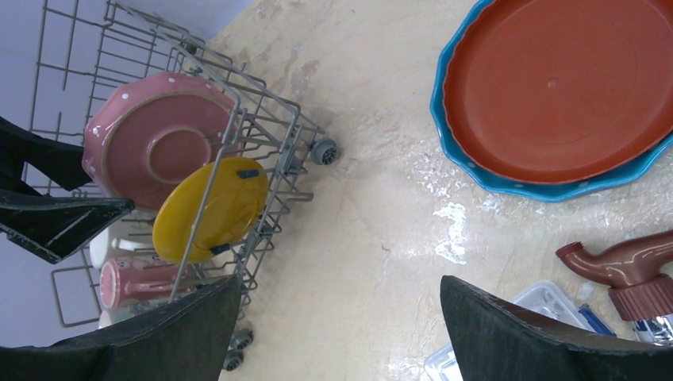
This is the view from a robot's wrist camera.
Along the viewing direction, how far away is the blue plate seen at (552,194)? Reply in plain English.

0.264m, roughly.

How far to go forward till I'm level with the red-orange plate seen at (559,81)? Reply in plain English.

0.183m in the pointing direction.

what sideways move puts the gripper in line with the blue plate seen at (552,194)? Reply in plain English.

Roughly 0.166m right.

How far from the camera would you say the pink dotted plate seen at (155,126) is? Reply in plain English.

Estimated at 0.391m.

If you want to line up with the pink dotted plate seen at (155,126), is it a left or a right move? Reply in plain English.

The answer is left.

